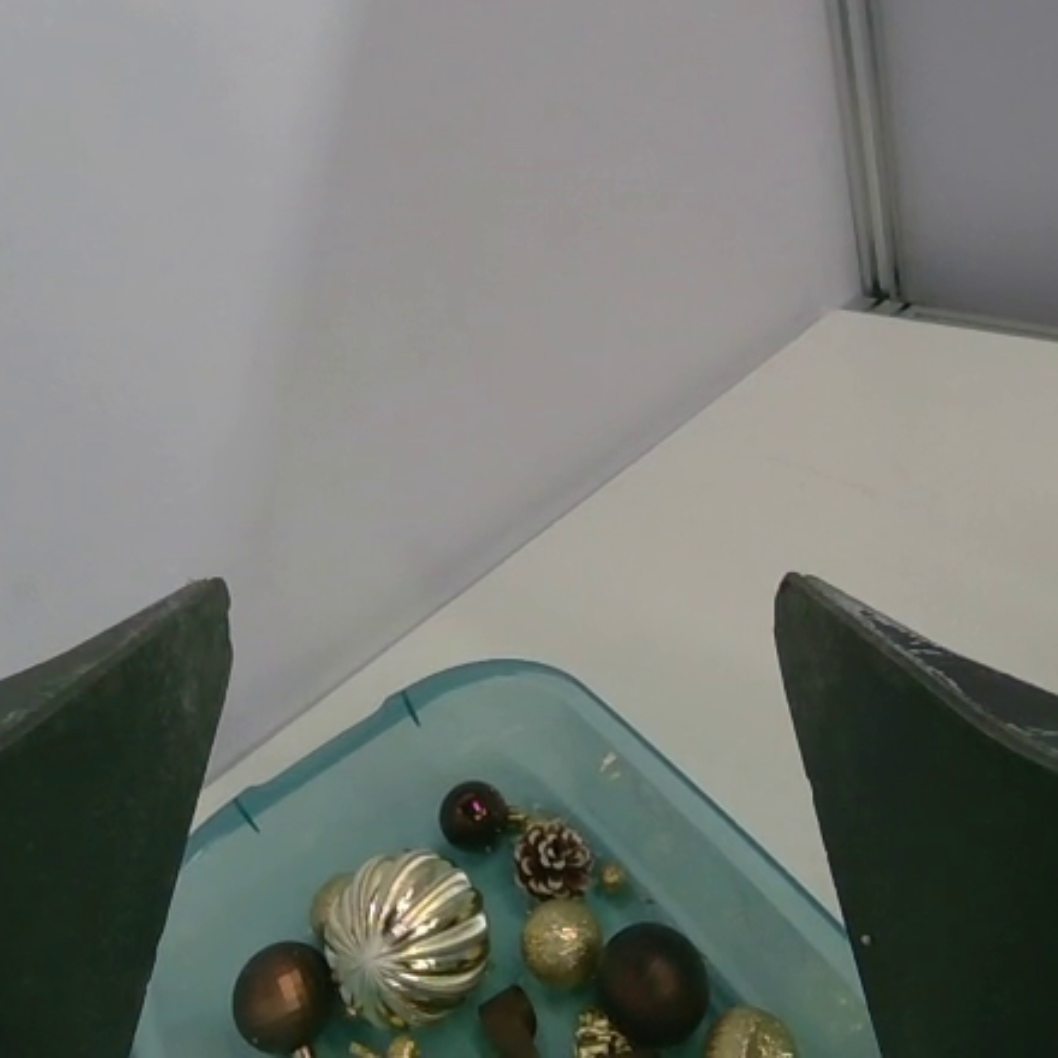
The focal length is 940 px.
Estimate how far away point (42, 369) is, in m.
0.51
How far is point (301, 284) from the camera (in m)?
0.59
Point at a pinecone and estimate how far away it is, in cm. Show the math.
Pixel: (556, 859)
Edge pixels: (515, 859), (592, 859)
Size in the image = 592 - 515 = 77 px
Physical size ≈ 3.8 cm
Distance = focal length × physical size / size in the image = 940 × 3.8 / 77 = 46.4 cm
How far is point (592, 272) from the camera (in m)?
0.72
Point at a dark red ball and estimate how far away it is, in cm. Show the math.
Pixel: (652, 979)
Edge pixels: (597, 985), (708, 985)
Size in the image = 708 - 597 = 111 px
Physical size ≈ 4.6 cm
Distance = focal length × physical size / size in the image = 940 × 4.6 / 111 = 39.0 cm
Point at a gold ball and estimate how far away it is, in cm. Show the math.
Pixel: (561, 936)
Edge pixels: (522, 942), (602, 942)
Size in the image = 602 - 522 = 80 px
Physical size ≈ 3.6 cm
Distance = focal length × physical size / size in the image = 940 × 3.6 / 80 = 42.3 cm
